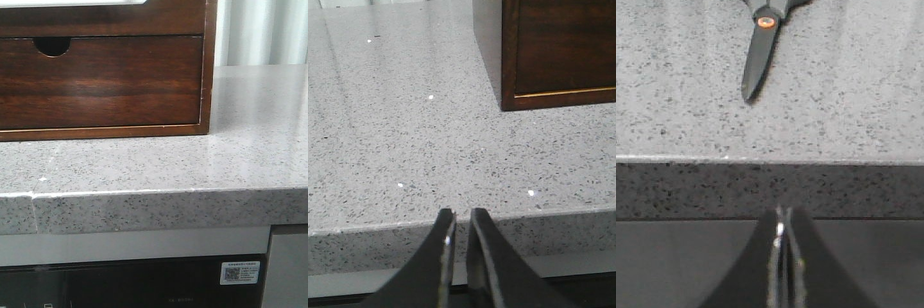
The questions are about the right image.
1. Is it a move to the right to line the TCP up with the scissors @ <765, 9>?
no
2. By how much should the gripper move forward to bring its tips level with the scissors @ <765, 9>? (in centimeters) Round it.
About 21 cm along the axis.
